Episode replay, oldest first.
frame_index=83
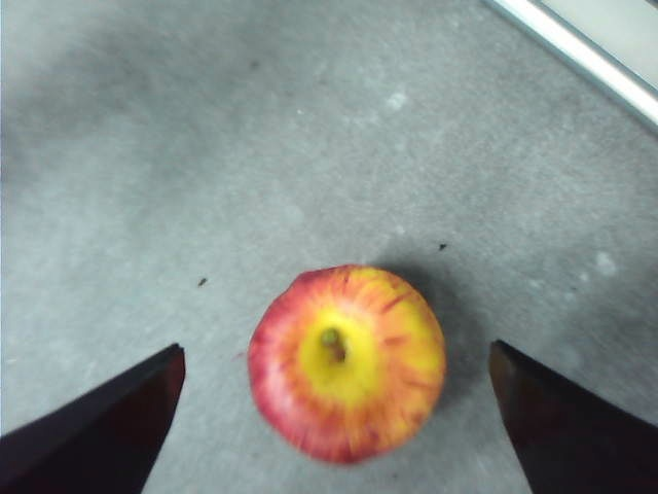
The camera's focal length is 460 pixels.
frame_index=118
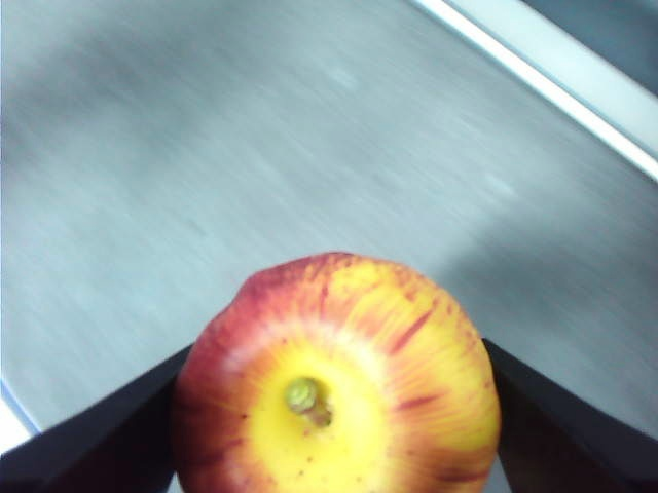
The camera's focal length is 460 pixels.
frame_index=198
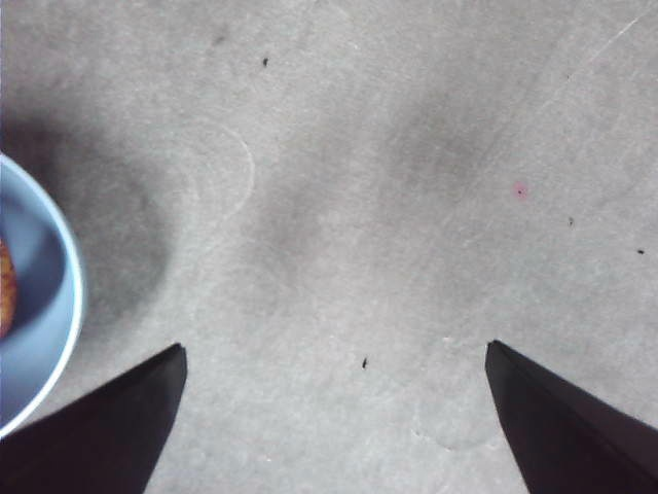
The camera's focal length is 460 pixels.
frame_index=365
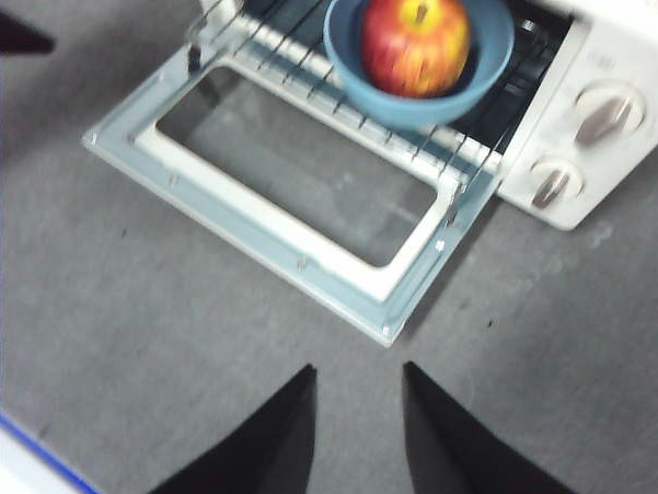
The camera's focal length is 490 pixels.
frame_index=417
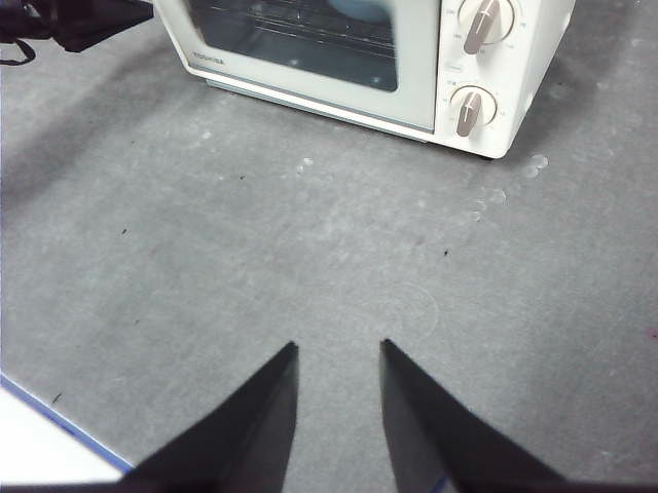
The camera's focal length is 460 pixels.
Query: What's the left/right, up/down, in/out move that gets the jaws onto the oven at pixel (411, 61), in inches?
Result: 2.3 in right, 2.9 in up and 11.5 in forward from the fingertips.
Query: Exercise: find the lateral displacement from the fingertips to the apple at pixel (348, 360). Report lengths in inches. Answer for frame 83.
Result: Close to 0.1 in right.
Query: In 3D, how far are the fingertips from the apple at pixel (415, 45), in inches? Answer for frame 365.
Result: I'd put it at 9.7 in.
